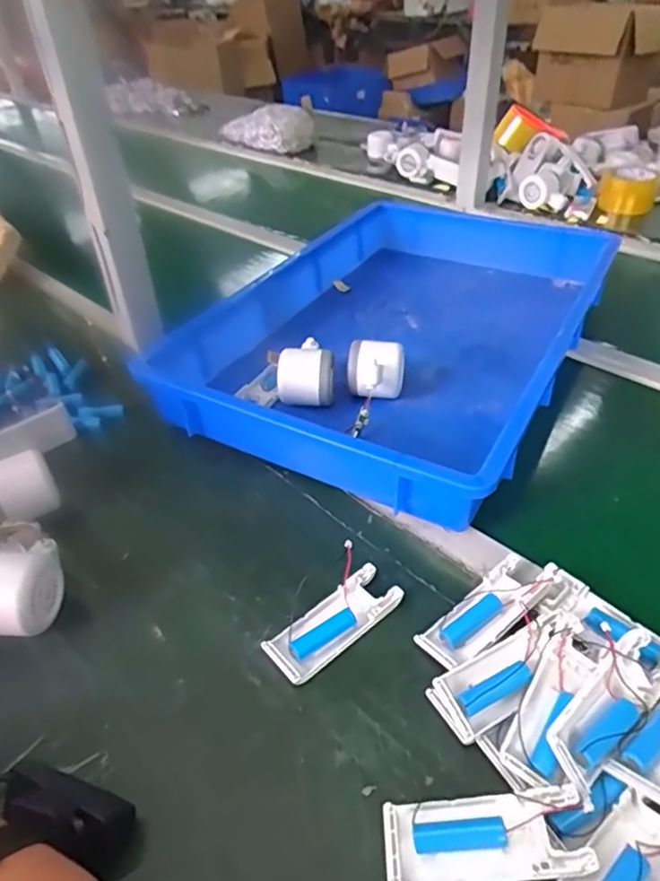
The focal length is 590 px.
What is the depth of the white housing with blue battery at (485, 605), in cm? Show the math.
Opposite edges: (438, 663), (553, 564)
Physical span ≈ 11.0 cm
Span in the image = sqrt((553 - 438)^2 + (663 - 564)^2) = 152 px
Distance = focal length * physical span / span in the image = 590 * 11.0 / 152 = 42.7 cm
